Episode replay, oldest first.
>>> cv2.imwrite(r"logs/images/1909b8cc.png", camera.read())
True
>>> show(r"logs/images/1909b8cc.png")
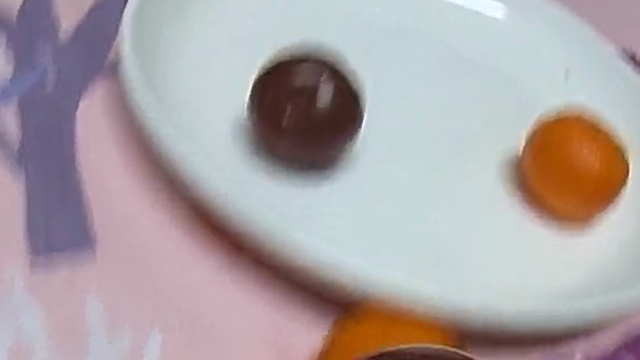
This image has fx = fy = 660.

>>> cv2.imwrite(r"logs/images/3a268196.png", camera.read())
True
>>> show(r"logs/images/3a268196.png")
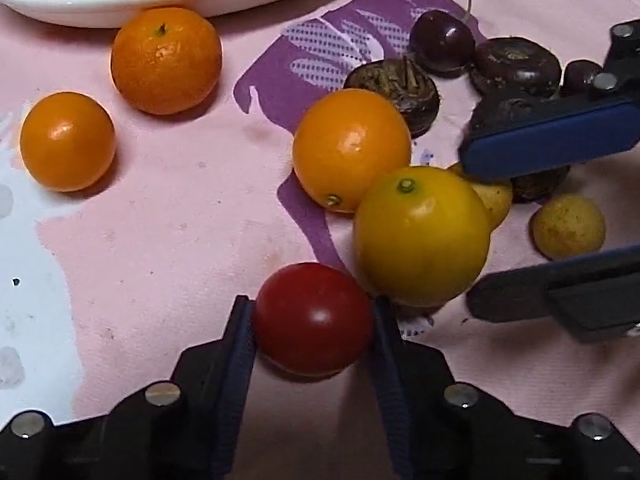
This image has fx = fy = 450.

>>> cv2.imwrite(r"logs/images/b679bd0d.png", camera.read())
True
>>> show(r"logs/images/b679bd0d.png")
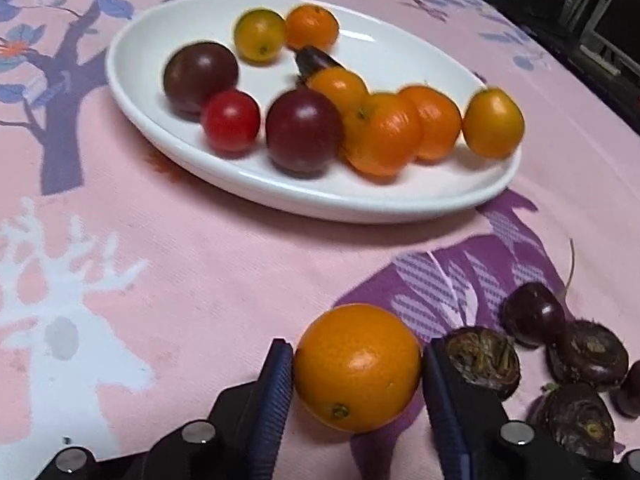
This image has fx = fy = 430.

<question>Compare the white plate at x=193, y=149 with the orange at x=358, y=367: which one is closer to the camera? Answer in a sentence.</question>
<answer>The orange is closer.</answer>
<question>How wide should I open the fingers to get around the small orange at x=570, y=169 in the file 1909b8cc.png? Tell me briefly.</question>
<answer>Maybe 4.4 centimeters.</answer>
